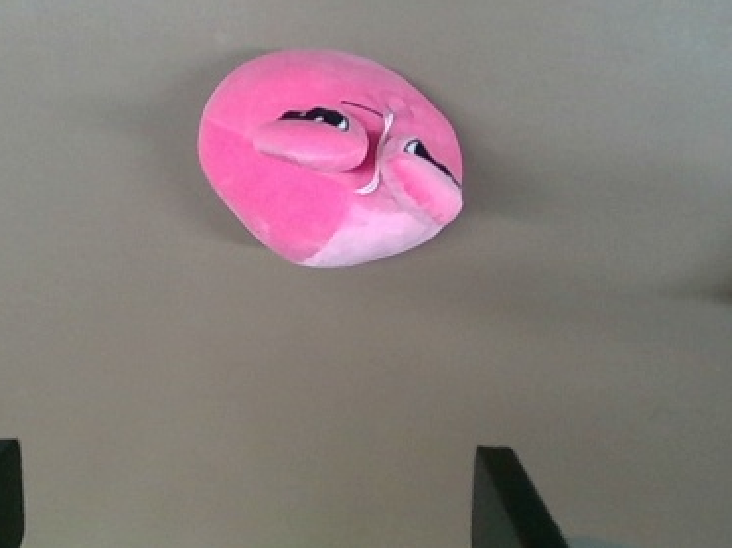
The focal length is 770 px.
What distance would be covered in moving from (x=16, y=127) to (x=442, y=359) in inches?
15.88

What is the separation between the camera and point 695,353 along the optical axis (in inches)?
27.01

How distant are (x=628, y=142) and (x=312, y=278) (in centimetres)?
27.7

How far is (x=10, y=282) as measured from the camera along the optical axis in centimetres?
62.4

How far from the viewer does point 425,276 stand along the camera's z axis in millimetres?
648

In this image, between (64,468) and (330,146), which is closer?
(330,146)

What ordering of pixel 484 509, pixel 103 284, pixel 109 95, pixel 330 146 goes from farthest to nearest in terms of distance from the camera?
pixel 103 284, pixel 109 95, pixel 330 146, pixel 484 509

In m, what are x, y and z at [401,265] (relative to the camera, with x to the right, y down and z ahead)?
(0.028, -0.008, 0.643)

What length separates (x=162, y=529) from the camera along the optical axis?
2.313 feet

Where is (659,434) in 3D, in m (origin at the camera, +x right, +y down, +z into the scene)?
(0.255, 0.139, 0.707)

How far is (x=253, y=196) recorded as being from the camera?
19.66 inches

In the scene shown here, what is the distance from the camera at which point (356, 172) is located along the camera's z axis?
18.08 inches

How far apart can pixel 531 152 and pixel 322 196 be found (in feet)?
0.73

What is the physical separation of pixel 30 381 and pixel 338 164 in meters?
0.39

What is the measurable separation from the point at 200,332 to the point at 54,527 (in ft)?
0.79

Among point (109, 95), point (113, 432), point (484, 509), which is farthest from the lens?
point (113, 432)

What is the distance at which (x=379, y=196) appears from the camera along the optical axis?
1.566ft

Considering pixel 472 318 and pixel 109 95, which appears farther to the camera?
pixel 472 318

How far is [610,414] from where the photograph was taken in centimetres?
69.7

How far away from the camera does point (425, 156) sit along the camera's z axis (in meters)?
0.45

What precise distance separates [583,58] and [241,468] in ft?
1.48

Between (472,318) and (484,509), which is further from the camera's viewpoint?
(472,318)

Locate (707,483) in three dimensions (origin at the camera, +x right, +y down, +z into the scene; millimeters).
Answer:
(301, 184, 725)
